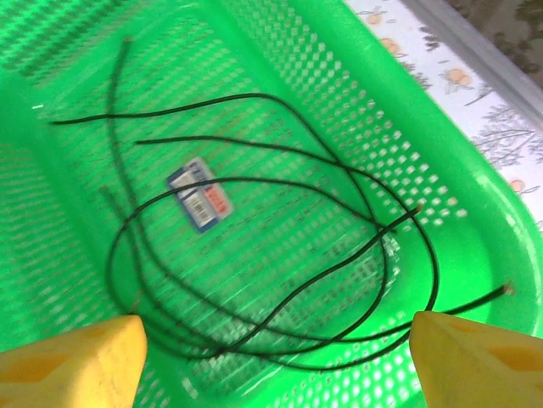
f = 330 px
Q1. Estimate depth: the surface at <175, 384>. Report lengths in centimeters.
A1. Estimated at 24cm.

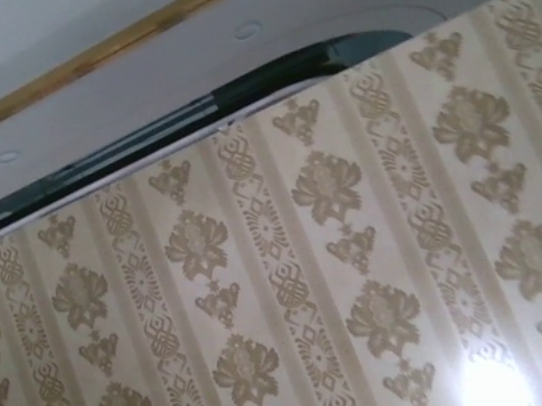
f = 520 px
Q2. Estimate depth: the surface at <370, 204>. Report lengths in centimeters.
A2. Estimated at 49cm.

